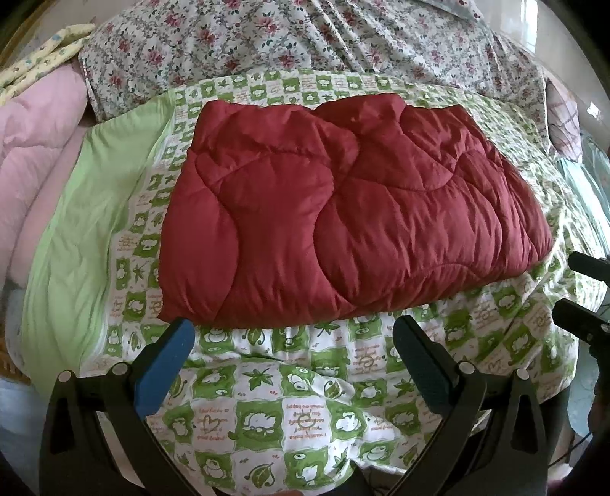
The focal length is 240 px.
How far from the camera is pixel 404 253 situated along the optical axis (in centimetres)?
17.1

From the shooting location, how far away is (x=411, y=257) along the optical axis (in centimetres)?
17.1

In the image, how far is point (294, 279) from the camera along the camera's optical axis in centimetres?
17.3

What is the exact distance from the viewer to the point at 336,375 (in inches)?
8.62

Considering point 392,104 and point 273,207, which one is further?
point 392,104

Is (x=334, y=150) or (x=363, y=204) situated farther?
(x=334, y=150)

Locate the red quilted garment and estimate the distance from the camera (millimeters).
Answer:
(343, 214), 189 millimeters

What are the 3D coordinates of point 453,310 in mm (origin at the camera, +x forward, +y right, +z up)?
(231, 194, -74)

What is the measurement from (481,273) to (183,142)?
1.828 ft

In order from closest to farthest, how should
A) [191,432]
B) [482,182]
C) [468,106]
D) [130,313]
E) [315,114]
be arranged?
[191,432]
[482,182]
[130,313]
[315,114]
[468,106]

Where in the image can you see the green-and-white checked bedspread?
(305, 412)

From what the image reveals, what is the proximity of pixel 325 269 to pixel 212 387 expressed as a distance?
0.139m

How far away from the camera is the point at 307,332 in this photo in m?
0.231

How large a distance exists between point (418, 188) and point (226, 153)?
0.204m

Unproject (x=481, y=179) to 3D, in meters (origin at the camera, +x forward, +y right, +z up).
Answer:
(0.200, 0.217, 0.082)

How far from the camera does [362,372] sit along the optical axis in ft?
0.710

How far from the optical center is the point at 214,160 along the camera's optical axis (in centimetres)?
23.9

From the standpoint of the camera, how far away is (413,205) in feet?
0.600

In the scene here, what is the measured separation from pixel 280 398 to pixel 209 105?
0.353m
